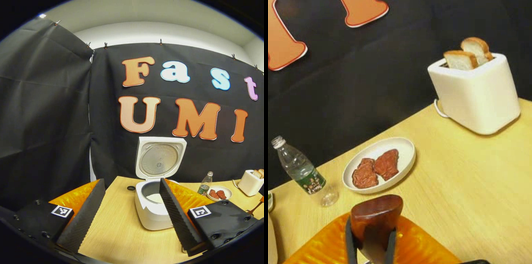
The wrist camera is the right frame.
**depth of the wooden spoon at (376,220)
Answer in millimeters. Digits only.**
99

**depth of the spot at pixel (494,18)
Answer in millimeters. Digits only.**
732

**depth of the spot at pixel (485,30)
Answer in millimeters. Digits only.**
748

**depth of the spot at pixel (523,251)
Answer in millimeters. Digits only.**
203

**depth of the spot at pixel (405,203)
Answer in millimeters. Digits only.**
397

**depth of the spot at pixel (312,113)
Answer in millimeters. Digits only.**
720

